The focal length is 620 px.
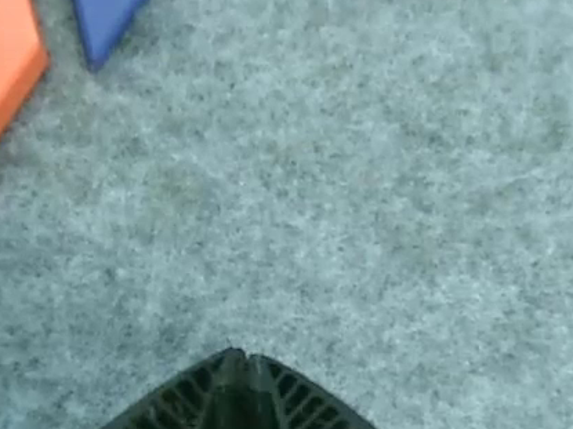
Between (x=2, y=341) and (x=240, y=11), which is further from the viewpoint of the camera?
(x=240, y=11)

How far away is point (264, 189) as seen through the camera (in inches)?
5.76

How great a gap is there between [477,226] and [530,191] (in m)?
0.016

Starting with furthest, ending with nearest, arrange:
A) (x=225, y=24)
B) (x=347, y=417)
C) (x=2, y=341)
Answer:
(x=225, y=24) > (x=2, y=341) > (x=347, y=417)

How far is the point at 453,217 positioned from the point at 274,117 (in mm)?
49

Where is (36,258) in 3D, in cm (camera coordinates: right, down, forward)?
(-5.5, 1.0, 13.8)

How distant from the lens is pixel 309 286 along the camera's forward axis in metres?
0.142

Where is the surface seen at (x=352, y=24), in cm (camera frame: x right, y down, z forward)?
(1.7, -4.7, 15.9)

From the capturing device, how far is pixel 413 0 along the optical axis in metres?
0.162

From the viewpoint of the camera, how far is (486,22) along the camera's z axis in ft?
0.531

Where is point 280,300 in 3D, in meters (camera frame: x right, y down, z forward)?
(-0.001, 0.019, 0.140)

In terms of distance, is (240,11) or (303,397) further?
(240,11)

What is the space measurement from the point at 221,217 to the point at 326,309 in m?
0.032

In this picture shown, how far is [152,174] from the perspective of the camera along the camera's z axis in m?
0.145

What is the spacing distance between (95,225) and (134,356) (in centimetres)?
3.1

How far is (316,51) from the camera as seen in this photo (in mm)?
156

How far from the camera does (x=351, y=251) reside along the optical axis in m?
0.145

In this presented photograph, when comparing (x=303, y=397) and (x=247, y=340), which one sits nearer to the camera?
(x=303, y=397)

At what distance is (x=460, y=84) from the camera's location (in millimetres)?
157

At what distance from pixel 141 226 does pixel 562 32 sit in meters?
0.117

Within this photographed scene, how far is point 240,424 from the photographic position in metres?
0.111

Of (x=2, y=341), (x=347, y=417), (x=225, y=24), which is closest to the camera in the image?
(x=347, y=417)
